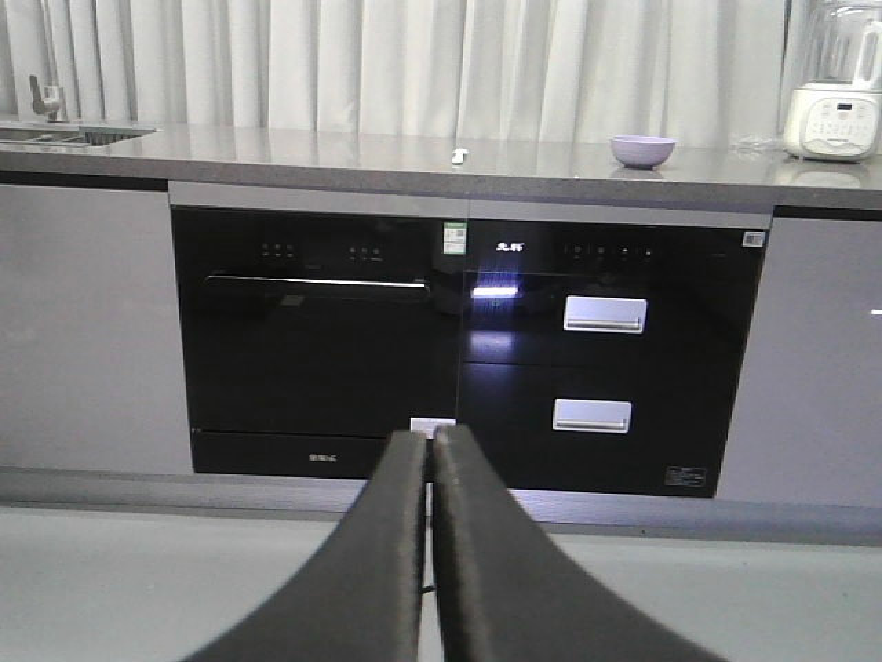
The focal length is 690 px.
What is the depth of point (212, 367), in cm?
145.8
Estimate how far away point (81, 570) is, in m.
1.41
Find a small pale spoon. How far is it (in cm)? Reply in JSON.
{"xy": [458, 155], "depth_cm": 147.4}
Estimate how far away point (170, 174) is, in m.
1.33
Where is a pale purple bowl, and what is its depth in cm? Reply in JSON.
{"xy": [644, 151], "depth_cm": 138.4}
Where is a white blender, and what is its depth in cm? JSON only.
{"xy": [834, 112], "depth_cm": 160.0}
